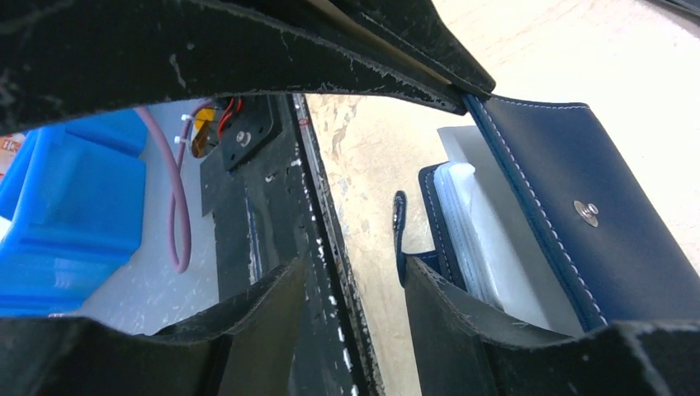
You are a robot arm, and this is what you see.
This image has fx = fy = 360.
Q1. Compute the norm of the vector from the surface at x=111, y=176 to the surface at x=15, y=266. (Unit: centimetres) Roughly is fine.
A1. 13 centimetres

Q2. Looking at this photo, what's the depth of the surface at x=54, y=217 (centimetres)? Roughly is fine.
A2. 35 centimetres

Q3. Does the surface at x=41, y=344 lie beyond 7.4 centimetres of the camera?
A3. no

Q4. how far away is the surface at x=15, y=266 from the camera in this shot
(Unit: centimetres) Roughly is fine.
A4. 36 centimetres

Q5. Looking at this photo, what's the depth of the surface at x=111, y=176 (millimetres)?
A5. 423 millimetres

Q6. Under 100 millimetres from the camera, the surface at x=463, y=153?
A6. no

